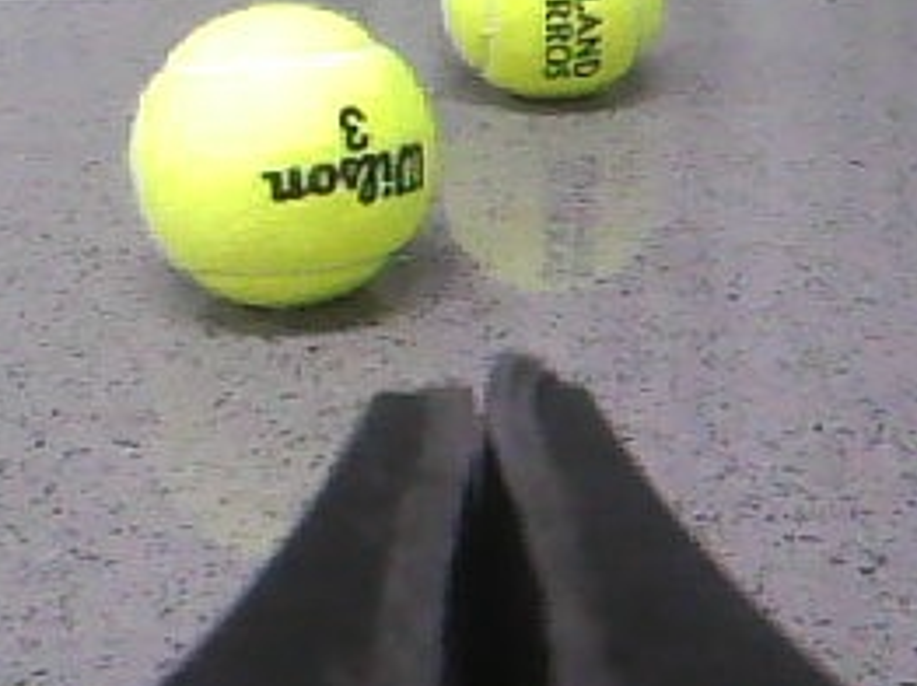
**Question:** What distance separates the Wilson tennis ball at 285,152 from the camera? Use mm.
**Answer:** about 358 millimetres

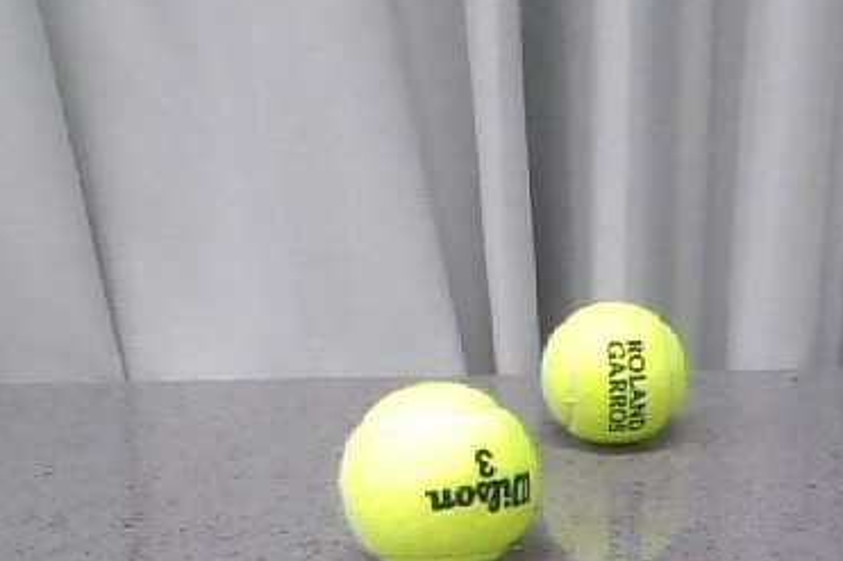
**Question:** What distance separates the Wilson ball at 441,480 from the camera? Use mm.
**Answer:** about 358 millimetres

